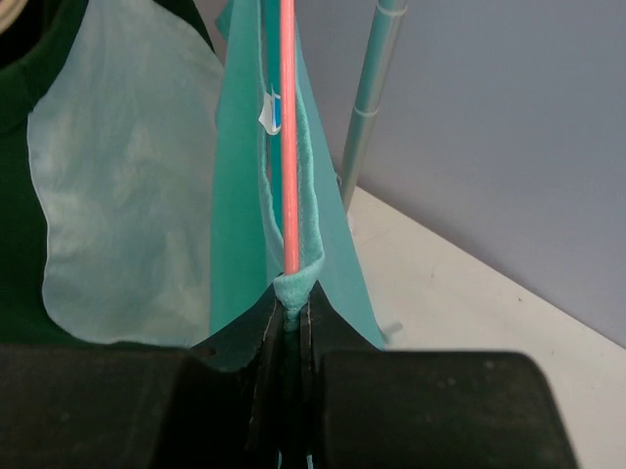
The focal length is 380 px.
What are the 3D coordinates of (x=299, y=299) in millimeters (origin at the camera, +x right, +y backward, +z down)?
(-4, -113, 17)

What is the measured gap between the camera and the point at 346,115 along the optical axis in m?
0.548

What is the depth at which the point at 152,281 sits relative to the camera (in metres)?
0.378

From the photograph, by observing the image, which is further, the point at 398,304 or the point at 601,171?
the point at 398,304

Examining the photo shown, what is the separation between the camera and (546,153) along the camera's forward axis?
0.415 metres

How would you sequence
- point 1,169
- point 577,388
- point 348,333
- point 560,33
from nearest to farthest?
point 348,333 → point 1,169 → point 560,33 → point 577,388

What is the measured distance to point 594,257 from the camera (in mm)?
474

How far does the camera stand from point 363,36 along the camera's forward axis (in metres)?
0.441

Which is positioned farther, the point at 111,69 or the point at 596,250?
the point at 596,250

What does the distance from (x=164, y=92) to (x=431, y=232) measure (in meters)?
0.428

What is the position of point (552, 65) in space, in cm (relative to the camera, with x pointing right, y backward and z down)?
(22.1, -35.1, -16.2)

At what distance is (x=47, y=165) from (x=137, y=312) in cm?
17.1

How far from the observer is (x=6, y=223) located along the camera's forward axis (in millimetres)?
188

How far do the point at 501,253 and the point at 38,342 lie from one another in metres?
0.560

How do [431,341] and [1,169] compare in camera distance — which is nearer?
[1,169]

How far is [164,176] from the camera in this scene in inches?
14.68

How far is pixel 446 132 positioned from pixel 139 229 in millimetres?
367

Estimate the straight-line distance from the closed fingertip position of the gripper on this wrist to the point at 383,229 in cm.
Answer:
46.4

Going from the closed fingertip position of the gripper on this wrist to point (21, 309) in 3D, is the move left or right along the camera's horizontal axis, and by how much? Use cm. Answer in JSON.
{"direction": "left", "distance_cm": 14.8}

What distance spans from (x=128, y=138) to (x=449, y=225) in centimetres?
45.7

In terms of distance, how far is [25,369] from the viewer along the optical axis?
3.2 centimetres

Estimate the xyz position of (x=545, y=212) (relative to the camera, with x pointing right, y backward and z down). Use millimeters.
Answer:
(287, -470, -35)

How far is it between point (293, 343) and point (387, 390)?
52 mm

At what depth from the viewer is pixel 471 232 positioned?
0.571m

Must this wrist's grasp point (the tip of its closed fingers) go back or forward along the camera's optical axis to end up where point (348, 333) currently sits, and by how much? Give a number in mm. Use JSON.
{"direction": "back", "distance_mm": 61}

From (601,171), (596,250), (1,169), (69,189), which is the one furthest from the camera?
(596,250)

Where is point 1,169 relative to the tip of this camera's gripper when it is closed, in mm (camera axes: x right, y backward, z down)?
(-146, -35, -51)
